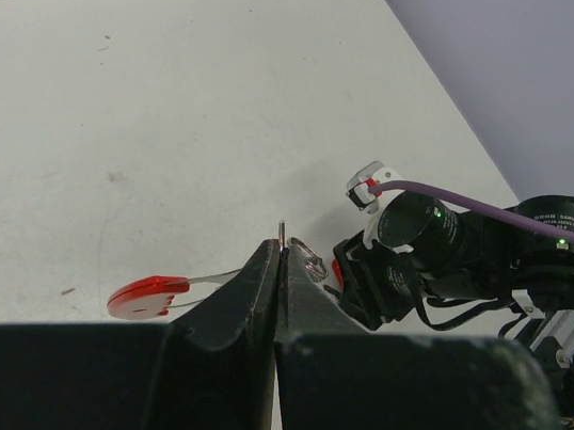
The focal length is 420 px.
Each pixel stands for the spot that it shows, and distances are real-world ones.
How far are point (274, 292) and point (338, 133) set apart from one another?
54.9 centimetres

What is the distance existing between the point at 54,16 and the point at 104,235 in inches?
11.24

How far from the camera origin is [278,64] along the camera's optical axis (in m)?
0.629

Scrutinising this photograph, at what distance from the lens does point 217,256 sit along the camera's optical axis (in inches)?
18.92

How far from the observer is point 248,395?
6.3 centimetres

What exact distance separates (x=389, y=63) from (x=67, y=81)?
0.526 meters

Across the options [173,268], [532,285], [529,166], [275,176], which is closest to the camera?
[532,285]

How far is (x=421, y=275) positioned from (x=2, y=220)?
39.7 cm

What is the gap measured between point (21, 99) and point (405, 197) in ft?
1.366

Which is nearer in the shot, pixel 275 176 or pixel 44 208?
pixel 44 208

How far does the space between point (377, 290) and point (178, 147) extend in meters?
0.286

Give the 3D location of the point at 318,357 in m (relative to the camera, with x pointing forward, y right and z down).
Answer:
(0.033, 0.002, 0.011)

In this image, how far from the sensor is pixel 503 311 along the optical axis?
0.639 meters

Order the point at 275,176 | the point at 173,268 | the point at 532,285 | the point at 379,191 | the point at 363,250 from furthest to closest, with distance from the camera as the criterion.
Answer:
the point at 275,176 → the point at 173,268 → the point at 363,250 → the point at 379,191 → the point at 532,285

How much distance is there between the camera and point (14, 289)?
0.389 metres

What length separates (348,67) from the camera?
693mm

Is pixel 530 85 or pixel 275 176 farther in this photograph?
pixel 530 85

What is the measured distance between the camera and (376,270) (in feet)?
1.369

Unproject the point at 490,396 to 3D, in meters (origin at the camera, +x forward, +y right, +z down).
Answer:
(0.031, 0.015, 0.013)

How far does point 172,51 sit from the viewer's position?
0.557 meters

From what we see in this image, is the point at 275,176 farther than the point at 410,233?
Yes

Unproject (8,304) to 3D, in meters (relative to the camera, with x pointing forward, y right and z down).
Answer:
(0.383, -0.253, 0.081)

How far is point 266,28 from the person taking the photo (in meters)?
0.646
